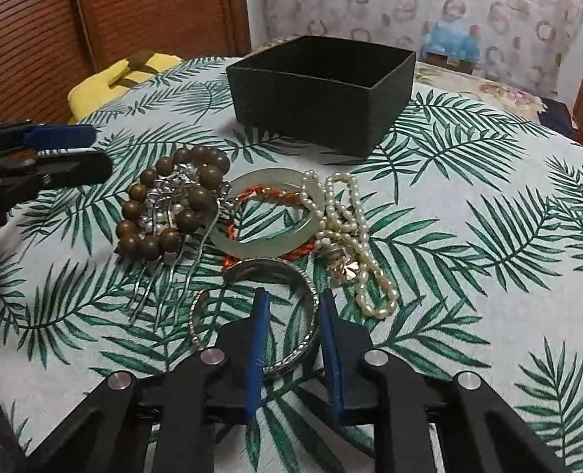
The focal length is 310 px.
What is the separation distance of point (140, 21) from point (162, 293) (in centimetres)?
107.5

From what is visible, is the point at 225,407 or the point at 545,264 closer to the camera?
the point at 225,407

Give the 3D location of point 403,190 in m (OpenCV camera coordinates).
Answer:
(0.074, -0.030, 0.192)

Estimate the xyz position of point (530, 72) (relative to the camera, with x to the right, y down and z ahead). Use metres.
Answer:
(1.557, -1.050, 1.309)

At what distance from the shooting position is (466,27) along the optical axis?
4.522ft

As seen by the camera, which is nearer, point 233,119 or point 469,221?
point 469,221

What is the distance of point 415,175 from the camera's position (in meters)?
0.202

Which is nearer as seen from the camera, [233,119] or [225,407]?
[225,407]

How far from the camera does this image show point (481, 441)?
0.045 m

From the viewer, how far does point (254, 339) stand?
0.295 ft

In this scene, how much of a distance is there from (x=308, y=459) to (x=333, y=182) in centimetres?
16.0

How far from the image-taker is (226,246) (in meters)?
0.164

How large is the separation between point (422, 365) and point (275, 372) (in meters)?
0.065

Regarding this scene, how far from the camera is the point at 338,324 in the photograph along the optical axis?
0.096 m

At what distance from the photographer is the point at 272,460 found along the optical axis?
0.321 feet

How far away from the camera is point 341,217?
180 millimetres

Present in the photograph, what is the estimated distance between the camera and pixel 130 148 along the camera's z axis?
262 millimetres

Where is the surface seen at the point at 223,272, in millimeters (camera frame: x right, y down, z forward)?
(-35, 19, 157)

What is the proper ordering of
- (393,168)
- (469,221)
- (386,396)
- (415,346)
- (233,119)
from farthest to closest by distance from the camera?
1. (233,119)
2. (393,168)
3. (469,221)
4. (415,346)
5. (386,396)

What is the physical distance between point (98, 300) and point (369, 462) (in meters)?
0.163

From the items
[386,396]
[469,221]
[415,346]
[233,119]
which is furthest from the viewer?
[233,119]

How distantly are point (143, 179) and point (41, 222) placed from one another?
0.125m

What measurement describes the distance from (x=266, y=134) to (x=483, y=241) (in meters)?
0.188
